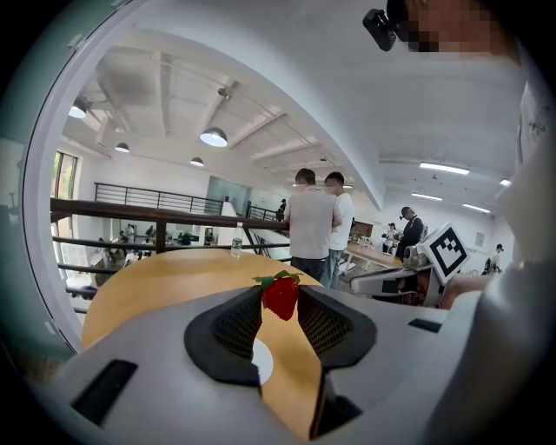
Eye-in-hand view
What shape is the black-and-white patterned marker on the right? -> Square, tilted like a diamond
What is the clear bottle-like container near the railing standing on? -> A light wooden tabletop
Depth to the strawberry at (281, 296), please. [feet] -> Close to 0.3 feet.
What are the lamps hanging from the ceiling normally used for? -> They are used to light up the room.
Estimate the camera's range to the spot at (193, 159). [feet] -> Depth: 13.4 feet.
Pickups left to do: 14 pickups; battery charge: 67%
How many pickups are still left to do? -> 14 pickups
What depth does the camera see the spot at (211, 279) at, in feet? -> I'd estimate 1.7 feet.
